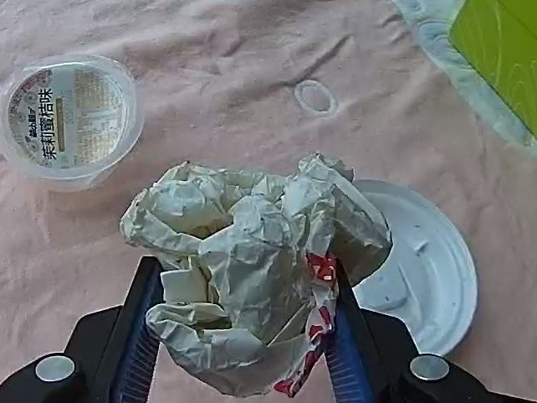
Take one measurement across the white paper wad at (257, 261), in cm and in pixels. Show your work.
Physical size ≈ 4.7 cm
Endpoints: (148, 188), (334, 313)
Size in pixels = √((334 - 148)² + (313 - 188)²) = 224 px
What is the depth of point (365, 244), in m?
0.115
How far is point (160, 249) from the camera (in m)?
0.101
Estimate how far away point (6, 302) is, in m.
0.195
